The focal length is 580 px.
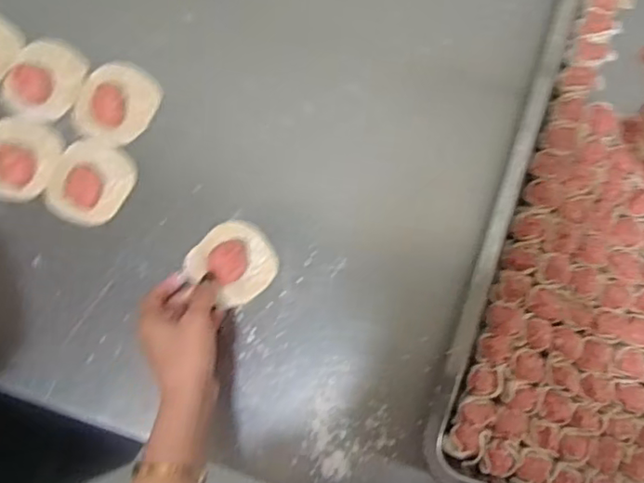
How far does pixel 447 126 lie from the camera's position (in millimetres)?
584

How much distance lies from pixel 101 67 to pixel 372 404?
0.424 meters

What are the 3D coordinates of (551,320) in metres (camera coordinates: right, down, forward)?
(0.205, 0.071, 0.494)

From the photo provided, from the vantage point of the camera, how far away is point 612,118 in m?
0.524

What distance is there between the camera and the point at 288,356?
0.543m

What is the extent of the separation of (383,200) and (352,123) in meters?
0.085

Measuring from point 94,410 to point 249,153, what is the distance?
0.917 ft

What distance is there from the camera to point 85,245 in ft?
1.935

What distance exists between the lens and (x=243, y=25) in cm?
61.7

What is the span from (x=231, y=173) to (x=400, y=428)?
0.293 m

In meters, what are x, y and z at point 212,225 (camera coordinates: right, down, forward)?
(-0.102, -0.014, 0.580)

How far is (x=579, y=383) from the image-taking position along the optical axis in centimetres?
47.7

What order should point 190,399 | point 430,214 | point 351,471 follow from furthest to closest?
point 430,214 → point 351,471 → point 190,399

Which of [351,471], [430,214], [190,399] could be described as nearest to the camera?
[190,399]

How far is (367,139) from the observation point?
0.596m

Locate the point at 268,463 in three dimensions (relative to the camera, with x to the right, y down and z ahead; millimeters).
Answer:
(-48, 204, 525)

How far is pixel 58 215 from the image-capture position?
59.4 cm

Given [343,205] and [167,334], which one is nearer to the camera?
[167,334]

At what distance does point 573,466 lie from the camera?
1.520 feet

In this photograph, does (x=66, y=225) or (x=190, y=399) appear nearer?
(x=190, y=399)

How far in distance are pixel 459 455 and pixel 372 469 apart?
85mm

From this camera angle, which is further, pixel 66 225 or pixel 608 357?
pixel 66 225

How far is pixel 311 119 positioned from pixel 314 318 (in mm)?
200
